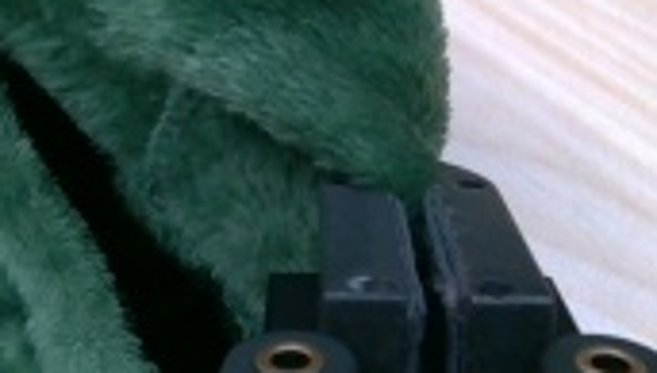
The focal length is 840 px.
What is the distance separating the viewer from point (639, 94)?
0.24 m

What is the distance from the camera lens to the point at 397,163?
0.318ft

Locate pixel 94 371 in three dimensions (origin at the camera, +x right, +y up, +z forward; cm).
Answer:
(-3.2, -2.5, 11.5)

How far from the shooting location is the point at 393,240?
8.5 cm

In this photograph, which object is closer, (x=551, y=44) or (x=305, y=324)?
(x=305, y=324)

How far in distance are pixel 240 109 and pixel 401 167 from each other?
0.065 feet

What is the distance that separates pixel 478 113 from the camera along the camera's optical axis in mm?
243

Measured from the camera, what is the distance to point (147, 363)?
116mm

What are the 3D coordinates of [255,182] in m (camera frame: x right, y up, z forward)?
(-0.009, 0.001, 0.102)

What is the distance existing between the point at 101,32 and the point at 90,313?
0.04 metres

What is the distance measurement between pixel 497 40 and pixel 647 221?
2.87 inches

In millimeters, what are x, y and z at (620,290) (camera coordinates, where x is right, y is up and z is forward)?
(74, -26, 212)

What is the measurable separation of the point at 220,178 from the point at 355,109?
0.02 metres

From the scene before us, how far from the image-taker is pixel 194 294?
0.14m

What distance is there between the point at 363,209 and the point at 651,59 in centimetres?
19.1

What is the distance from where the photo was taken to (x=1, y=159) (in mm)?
128

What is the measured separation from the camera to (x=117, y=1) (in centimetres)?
10.4

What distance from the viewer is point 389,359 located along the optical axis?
75 millimetres

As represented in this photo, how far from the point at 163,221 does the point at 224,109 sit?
2.0cm

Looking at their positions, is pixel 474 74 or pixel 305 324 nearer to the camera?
pixel 305 324
